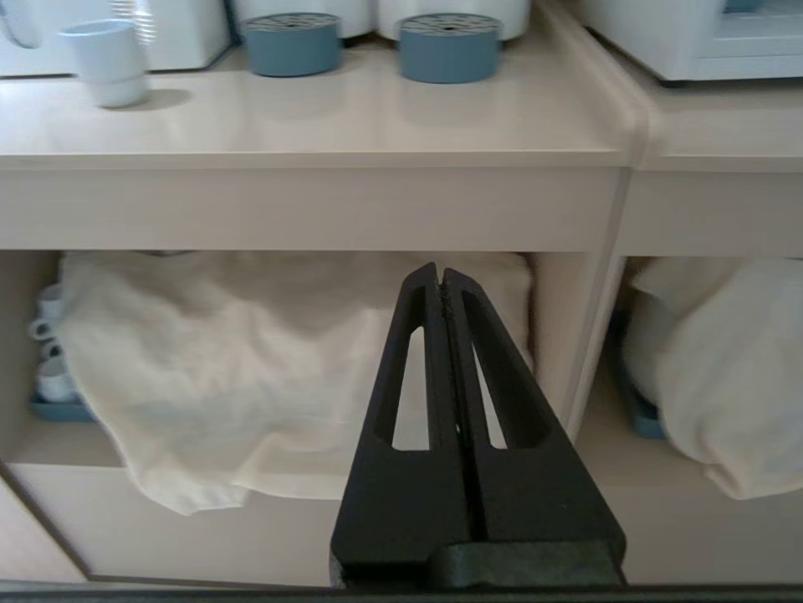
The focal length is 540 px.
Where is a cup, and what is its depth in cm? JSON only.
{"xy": [108, 53], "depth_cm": 54.7}
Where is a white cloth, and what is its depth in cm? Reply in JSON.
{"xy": [222, 344], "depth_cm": 77.2}
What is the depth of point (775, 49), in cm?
53.4
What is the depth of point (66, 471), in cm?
83.1
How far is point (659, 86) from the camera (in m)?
0.576
